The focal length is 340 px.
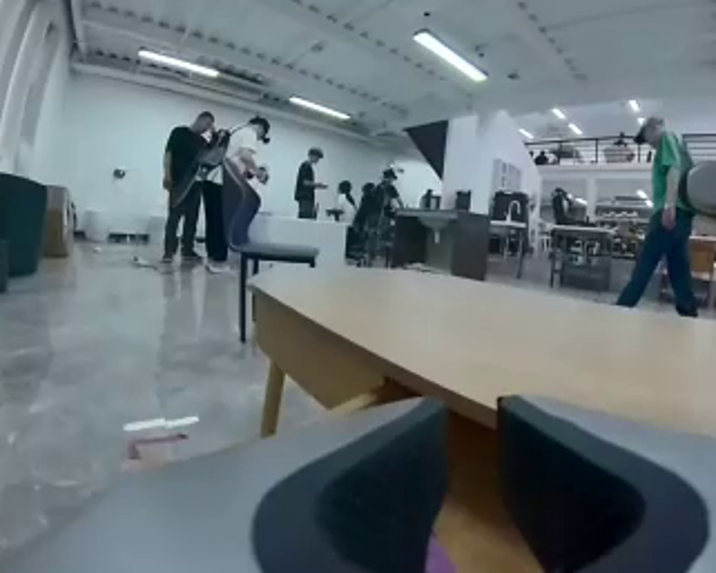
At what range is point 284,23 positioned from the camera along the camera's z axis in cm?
340.1

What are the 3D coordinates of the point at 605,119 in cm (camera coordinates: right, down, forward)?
(351.1, -247.1, 363.6)

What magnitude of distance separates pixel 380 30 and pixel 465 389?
434.4cm

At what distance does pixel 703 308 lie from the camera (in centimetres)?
227.3

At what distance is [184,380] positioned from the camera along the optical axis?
3.956ft

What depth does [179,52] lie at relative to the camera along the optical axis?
3.985 metres

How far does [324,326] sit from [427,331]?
11.7cm

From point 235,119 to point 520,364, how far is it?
570.8 centimetres

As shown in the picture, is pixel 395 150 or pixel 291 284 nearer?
pixel 291 284

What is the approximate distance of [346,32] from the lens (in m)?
3.415

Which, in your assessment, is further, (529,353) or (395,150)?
(395,150)

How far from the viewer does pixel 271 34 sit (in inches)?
144.67

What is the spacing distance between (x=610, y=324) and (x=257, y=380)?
115.5 centimetres

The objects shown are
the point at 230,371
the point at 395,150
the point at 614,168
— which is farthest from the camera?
the point at 395,150

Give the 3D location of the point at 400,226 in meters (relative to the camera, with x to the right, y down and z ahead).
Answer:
(0.368, -0.543, 3.028)

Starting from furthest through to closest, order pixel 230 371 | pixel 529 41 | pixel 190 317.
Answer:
1. pixel 529 41
2. pixel 190 317
3. pixel 230 371

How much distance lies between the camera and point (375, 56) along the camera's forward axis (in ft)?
12.299

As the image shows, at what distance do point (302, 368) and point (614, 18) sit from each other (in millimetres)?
3916

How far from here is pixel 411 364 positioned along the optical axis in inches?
11.34

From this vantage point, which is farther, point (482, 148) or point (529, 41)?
point (482, 148)

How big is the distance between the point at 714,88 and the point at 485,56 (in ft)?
9.631

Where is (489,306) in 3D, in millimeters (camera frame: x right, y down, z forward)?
(218, 38, 541)

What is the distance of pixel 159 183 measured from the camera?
5154 millimetres
